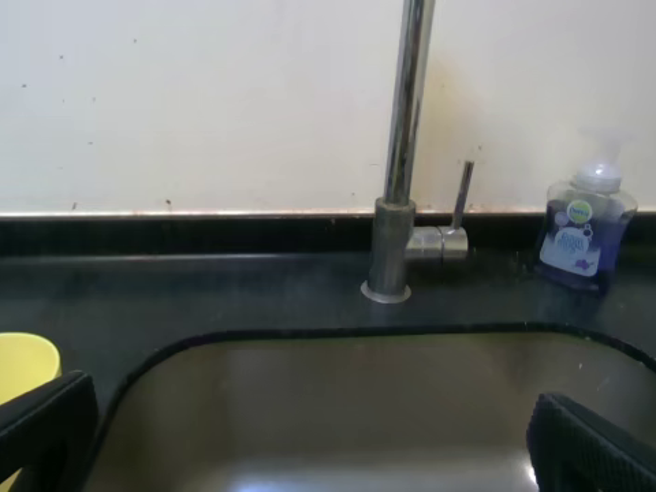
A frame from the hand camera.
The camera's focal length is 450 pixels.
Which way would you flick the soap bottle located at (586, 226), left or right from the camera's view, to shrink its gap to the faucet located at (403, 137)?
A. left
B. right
A
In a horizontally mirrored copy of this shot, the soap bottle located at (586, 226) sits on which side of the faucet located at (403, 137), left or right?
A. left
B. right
A
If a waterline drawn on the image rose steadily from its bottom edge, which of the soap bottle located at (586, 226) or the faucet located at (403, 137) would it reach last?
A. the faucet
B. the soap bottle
A
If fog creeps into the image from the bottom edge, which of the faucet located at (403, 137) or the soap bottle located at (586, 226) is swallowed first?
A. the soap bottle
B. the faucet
A
